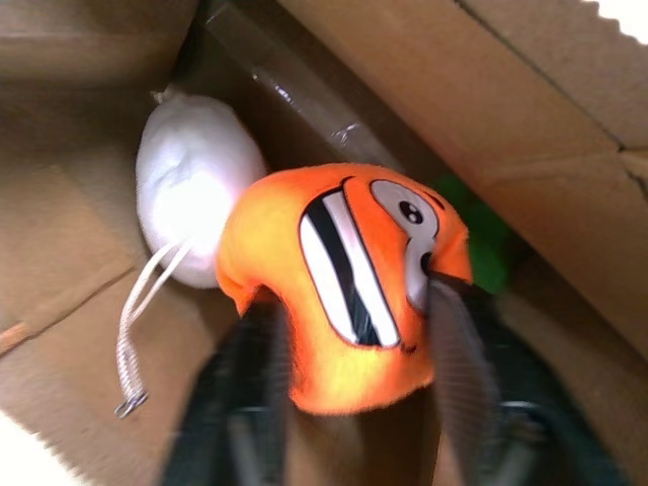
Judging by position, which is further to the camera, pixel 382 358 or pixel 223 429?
pixel 382 358

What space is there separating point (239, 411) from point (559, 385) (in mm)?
52

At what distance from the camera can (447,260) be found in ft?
0.346

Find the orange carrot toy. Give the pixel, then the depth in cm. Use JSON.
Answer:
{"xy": [343, 274], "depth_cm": 8.8}

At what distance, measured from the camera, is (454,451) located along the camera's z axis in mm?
75

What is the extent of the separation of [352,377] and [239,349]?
27mm

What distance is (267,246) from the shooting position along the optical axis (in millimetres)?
94

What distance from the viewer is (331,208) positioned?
0.092 metres

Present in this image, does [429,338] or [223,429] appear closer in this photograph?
[223,429]

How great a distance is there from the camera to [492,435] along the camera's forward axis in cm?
6.2

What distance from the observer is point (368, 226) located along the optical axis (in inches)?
3.66

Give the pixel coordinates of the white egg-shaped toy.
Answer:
[198,198]

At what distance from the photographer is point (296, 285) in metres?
0.089

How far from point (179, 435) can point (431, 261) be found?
0.069m

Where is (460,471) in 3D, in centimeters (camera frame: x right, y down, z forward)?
(2.6, 4.2, 7.2)

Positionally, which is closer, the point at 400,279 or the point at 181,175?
the point at 400,279

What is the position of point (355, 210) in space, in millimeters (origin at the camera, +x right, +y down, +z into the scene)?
(9, -8, 94)

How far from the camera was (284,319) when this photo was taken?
0.086 m

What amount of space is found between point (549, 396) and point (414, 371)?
0.034m
